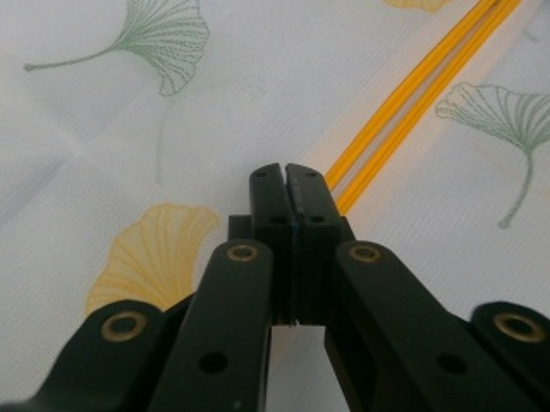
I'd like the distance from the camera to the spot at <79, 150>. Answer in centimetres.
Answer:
~11.2 cm.
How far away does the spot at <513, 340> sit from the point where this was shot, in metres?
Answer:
~0.057 m.
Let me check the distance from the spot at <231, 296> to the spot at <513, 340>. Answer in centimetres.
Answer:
~4.3 cm.
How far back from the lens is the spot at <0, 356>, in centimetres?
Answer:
~9.3 cm.
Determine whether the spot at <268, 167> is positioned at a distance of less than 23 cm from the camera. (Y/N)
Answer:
Y.
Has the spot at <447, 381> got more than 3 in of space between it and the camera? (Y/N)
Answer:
N.
